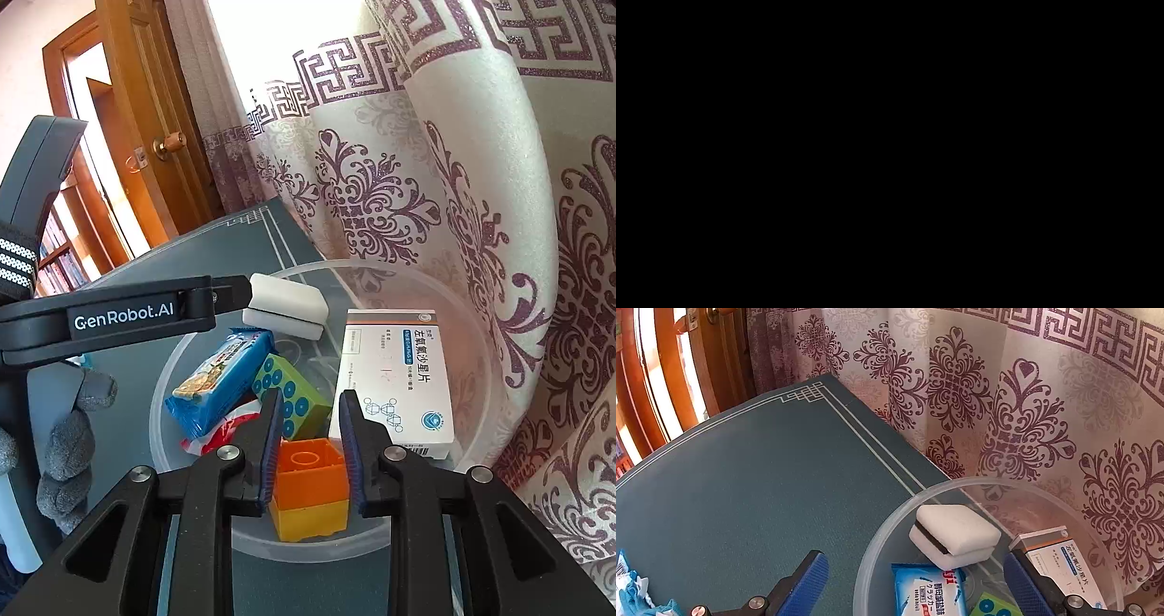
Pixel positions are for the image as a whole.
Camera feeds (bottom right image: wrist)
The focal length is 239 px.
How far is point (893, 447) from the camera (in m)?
0.283
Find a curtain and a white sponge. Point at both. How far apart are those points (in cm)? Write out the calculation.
Curtain: at (1051, 388), depth ≈ 15.5 cm
White sponge: at (954, 535), depth ≈ 15.2 cm
Difference across the image ≈ 13.6 cm
Depth difference = 15.5 - 15.2 = 0.3 cm
Straight-line distance = sqrt(difference across the image^2 + depth difference^2) = sqrt(13.6^2 + 0.3^2) = 13.6 cm
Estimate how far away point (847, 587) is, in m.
0.168
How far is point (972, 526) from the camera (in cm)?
16.2
